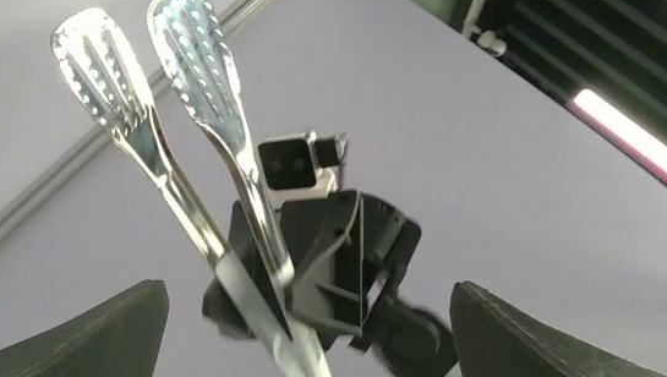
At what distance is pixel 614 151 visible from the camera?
2.980ft

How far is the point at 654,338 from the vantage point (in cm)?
79.8

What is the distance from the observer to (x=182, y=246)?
841mm

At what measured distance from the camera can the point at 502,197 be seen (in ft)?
2.88

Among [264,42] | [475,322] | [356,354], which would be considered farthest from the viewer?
[264,42]

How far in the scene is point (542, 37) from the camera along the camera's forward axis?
9.593ft

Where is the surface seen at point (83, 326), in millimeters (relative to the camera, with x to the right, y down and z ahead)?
(-50, 28, 103)

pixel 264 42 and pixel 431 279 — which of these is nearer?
pixel 431 279

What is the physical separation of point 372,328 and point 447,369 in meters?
0.07

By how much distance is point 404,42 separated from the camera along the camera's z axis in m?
0.99

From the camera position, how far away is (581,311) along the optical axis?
811 millimetres

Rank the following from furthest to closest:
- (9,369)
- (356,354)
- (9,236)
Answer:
(9,236)
(356,354)
(9,369)

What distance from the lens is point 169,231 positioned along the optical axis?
84.9 centimetres

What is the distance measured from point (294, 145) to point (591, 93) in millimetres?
2926

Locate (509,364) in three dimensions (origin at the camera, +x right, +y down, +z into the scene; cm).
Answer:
(3.6, 3.6, 10.5)

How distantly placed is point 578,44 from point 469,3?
63.1cm

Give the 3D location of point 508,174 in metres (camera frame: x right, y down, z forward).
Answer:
(0.292, -0.022, 0.892)

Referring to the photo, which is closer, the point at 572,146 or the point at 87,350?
the point at 87,350

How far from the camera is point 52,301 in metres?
0.81

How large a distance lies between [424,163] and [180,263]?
1.426ft

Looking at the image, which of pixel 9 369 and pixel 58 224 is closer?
pixel 9 369

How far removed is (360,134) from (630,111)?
240.1cm

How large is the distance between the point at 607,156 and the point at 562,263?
21.1 cm
